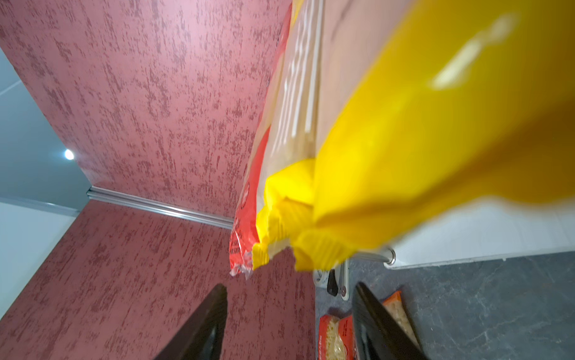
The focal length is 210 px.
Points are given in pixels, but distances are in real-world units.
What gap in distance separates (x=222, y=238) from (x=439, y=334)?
0.77m

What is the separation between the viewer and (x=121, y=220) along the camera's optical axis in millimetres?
827

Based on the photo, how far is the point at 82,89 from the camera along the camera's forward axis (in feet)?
1.62

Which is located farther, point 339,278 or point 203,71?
point 339,278

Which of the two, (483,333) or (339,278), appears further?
(339,278)

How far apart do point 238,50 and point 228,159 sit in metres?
0.31

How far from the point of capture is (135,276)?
74.8 centimetres

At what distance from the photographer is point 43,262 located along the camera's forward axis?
2.262 ft

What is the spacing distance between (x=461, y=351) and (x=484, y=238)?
18.4 centimetres

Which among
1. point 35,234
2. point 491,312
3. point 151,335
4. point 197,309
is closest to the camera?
point 197,309

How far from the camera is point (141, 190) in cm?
81.3

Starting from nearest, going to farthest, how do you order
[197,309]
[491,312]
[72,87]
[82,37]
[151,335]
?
[197,309] < [491,312] < [82,37] < [72,87] < [151,335]

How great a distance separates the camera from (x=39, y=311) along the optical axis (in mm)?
628

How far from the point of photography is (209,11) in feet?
1.20

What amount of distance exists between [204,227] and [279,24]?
0.78m

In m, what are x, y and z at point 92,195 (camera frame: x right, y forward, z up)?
(-0.762, 0.825, -0.057)

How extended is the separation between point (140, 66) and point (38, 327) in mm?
757

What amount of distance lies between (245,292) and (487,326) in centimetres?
72.1

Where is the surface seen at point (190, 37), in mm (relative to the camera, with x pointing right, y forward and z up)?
(-184, 395, 254)

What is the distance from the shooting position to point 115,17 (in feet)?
1.24

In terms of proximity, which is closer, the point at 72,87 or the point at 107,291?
the point at 72,87

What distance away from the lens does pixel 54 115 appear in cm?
56.1

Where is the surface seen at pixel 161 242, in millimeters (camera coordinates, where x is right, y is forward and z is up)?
(-491, 831, -227)
